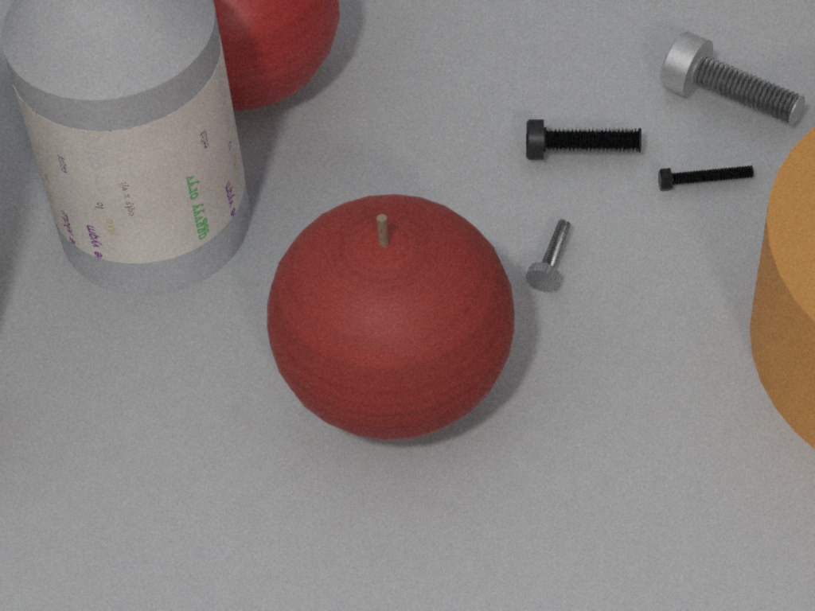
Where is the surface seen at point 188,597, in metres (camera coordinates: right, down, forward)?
(-0.057, 0.076, 0.487)

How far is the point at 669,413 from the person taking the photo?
51.6cm

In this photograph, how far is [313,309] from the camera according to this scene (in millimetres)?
476

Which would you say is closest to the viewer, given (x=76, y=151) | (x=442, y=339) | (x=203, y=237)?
(x=442, y=339)

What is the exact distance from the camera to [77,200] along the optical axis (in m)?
0.52

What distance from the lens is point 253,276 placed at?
553 millimetres

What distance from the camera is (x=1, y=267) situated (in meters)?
0.56

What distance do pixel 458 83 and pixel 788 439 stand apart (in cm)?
16.5

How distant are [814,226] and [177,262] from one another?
0.18m

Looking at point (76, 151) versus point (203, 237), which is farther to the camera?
point (203, 237)

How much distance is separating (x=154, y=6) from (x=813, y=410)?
20.3cm

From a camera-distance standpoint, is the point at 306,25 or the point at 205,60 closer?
the point at 205,60

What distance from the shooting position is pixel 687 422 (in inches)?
20.22

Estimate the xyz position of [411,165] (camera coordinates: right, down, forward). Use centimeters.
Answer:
(0.1, -4.3, 57.7)

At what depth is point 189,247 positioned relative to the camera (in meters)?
0.54

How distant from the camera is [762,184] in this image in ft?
1.85

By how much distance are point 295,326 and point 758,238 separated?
0.15m
